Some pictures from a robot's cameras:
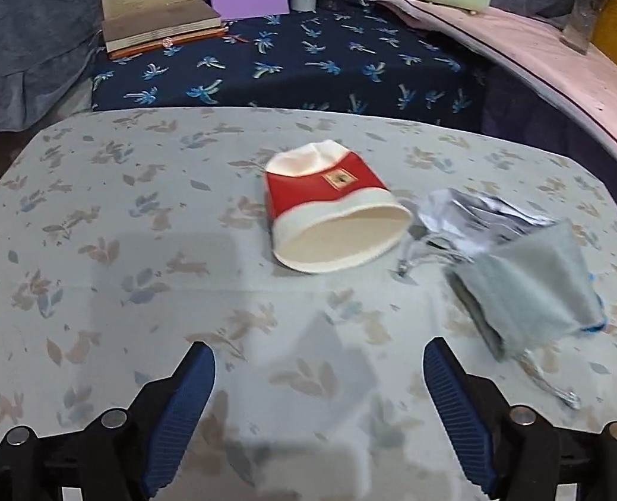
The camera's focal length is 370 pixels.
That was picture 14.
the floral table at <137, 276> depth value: 214 mm.
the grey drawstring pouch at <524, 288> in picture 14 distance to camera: 205 mm.
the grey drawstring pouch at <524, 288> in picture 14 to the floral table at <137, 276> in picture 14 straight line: 247 mm.
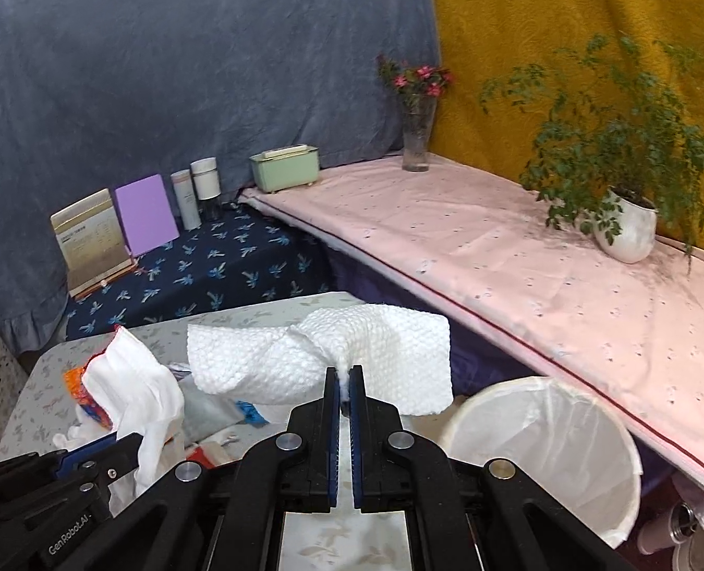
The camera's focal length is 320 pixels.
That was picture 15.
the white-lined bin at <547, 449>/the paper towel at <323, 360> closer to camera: The paper towel.
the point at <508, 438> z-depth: 378 mm.
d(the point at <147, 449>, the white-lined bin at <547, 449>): 476 mm.
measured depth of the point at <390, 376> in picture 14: 185 mm.
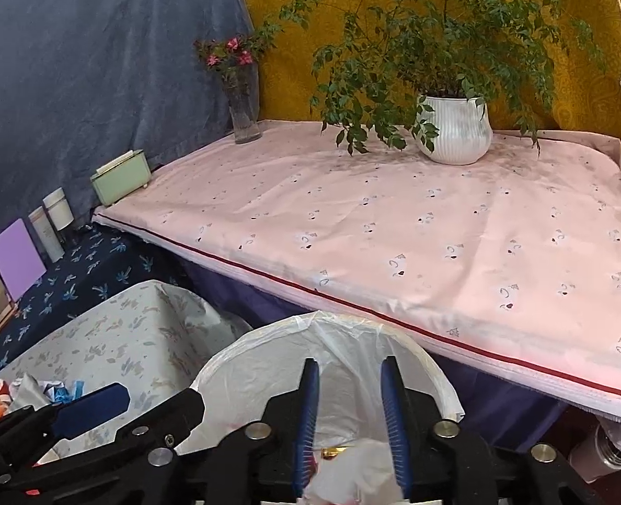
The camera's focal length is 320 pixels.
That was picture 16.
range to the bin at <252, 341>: 331 mm.
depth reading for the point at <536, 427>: 402 mm.
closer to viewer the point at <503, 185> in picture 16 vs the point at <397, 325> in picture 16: The point at <397, 325> in picture 16.
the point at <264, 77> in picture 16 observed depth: 1080 mm.
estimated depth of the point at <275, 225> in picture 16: 471 mm.
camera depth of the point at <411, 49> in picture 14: 599 mm.
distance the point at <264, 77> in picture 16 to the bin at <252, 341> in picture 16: 1064 mm.
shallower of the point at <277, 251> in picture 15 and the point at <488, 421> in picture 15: The point at <488, 421> in picture 15.
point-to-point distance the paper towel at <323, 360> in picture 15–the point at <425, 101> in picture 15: 1113 mm.
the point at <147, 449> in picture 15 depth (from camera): 137 mm.
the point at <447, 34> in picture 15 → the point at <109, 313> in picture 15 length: 1268 mm.
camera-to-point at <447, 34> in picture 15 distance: 803 mm.
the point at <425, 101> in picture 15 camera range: 975 mm.
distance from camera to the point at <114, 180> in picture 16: 847 mm.
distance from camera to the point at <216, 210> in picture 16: 580 mm.
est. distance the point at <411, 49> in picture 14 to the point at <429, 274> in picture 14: 554 mm.
